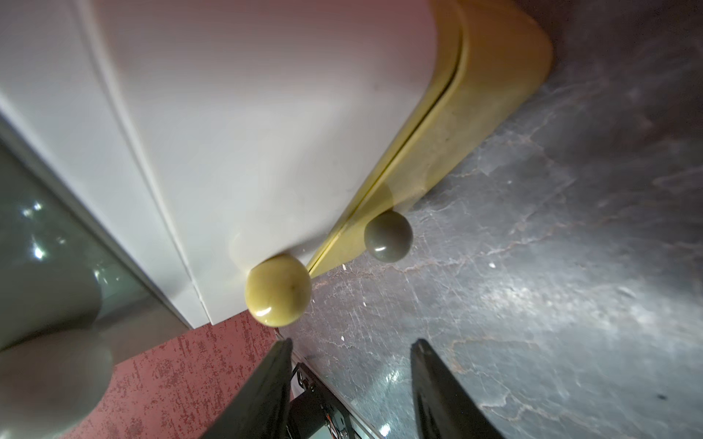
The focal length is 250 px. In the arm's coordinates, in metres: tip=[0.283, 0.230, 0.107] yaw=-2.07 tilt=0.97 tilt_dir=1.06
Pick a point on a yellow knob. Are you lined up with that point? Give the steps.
Yellow knob: at (276, 291)
Going straight down, the gripper lands at: (484, 264)
Gap right in the picture ≈ -0.028 m
Gap up in the picture ≈ 0.018 m (measured in the arm's xy plane; from this camera angle, the point appears below the landing spot)
Picture right, in the arm's axes = (cos(yaw), sin(yaw)) = (cos(-2.07), sin(-2.07)) = (-0.479, -0.878)
Picture up, in the arm's axes = (-sin(yaw), cos(yaw)) = (0.878, -0.479)
Move = gap right × picture right + gap up × picture up = -0.028 × (-0.479, -0.878) + 0.018 × (0.878, -0.479) = (0.029, 0.016) m
Goal = tip + move = (0.283, 0.230) + (0.029, 0.016) = (0.312, 0.246) m
Distance to move = √(0.029² + 0.016²) = 0.033 m
Lined up (within 0.02 m)? 0.033 ≥ 0.02, so no
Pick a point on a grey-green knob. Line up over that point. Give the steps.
Grey-green knob: at (388, 235)
Going straight down, the gripper lands at: (484, 264)
Gap right in the picture ≈ -0.033 m
Gap up in the picture ≈ 0.019 m
Picture right, in the arm's axes = (cos(yaw), sin(yaw)) = (cos(-2.07), sin(-2.07)) = (-0.479, -0.878)
Picture up, in the arm's axes = (-sin(yaw), cos(yaw)) = (0.878, -0.479)
Move = gap right × picture right + gap up × picture up = -0.033 × (-0.479, -0.878) + 0.019 × (0.878, -0.479) = (0.032, 0.020) m
Goal = tip + move = (0.283, 0.230) + (0.032, 0.020) = (0.315, 0.250) m
Distance to move = √(0.032² + 0.020²) = 0.038 m
Lined up to begin with (within 0.02 m)? 0.038 ≥ 0.02, so no
